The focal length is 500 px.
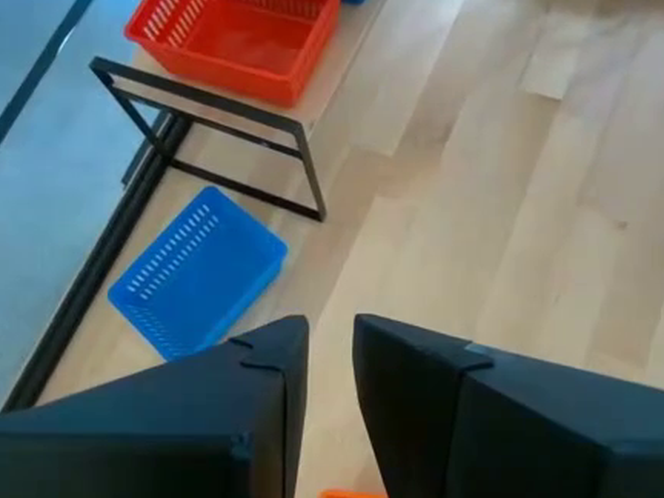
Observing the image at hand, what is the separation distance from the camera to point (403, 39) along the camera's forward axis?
613mm

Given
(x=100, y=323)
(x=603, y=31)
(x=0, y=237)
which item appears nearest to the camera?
(x=100, y=323)

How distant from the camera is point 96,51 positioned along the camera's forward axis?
176.0 centimetres

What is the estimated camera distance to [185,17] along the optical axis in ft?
1.395

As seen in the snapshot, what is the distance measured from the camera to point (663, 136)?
539mm

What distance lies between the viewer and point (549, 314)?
0.488m

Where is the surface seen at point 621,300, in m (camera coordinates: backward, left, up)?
(-0.487, -0.268, -0.048)

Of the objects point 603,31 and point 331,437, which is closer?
point 331,437

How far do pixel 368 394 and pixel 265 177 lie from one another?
0.488 meters

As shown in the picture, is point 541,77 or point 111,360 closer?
point 111,360

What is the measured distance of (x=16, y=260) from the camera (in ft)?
4.896

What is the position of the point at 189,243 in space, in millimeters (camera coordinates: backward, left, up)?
(-523, 154, 6)

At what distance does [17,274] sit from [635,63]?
162.4cm

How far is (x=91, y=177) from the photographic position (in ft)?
5.143

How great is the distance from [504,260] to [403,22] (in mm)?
321

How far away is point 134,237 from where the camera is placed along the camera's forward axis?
55.0 cm

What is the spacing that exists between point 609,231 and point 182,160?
0.463 meters

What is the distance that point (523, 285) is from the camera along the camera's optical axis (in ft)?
1.641

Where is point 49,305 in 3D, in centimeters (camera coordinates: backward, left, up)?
(-142.4, 85.6, -17.0)

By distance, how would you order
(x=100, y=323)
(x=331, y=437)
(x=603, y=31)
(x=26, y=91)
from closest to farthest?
(x=331, y=437)
(x=100, y=323)
(x=603, y=31)
(x=26, y=91)

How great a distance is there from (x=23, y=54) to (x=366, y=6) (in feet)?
6.218

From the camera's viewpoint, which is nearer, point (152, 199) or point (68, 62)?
point (152, 199)
